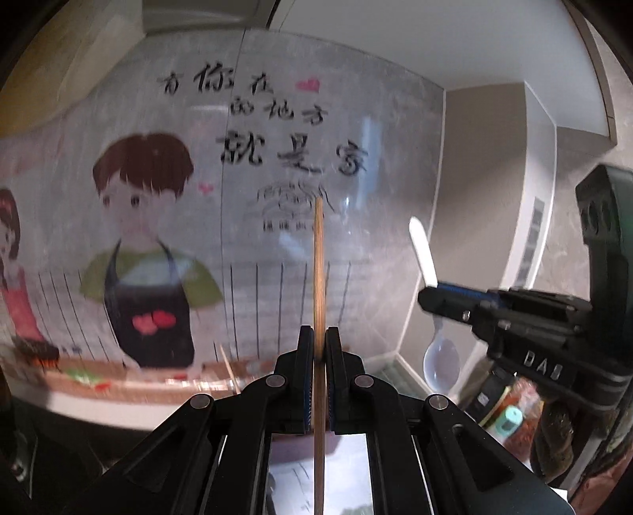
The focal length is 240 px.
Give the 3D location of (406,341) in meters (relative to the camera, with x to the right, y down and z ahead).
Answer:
(0.220, 0.182, 0.553)

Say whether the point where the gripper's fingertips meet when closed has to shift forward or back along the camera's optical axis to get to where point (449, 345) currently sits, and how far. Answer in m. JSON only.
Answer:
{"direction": "forward", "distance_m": 0.023}

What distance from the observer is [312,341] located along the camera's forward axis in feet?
0.368

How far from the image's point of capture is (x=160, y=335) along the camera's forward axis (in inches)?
13.84

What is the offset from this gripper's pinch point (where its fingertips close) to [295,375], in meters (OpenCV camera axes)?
(-0.008, 0.005, -0.047)

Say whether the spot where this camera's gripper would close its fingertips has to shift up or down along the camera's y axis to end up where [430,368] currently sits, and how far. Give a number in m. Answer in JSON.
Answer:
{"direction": "down", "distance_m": 0.037}

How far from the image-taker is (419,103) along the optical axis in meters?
0.356

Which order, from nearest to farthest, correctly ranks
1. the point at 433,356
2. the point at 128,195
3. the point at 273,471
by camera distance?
the point at 433,356
the point at 128,195
the point at 273,471

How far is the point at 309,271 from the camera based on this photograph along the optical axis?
408mm

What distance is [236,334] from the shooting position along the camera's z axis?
15.92 inches

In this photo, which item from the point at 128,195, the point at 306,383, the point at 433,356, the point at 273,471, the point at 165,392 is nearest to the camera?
the point at 306,383

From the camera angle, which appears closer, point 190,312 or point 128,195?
point 128,195

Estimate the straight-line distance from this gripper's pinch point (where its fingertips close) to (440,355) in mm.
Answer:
97

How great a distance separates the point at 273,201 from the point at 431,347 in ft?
0.933

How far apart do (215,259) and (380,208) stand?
0.947ft

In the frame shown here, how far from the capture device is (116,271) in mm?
287

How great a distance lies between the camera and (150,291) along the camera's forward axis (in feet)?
1.055

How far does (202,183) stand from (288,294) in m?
0.226

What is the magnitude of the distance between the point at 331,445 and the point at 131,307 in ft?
1.366

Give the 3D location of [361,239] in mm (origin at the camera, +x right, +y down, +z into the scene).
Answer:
(76, -49, 421)

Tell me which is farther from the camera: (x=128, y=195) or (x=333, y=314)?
(x=333, y=314)

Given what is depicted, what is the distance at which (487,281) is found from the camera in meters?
0.346

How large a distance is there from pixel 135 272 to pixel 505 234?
591 mm

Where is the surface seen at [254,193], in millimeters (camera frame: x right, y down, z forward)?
(-91, -106, 329)

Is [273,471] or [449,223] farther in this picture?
[449,223]

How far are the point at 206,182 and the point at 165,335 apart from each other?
10.58 inches

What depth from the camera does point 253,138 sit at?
298mm
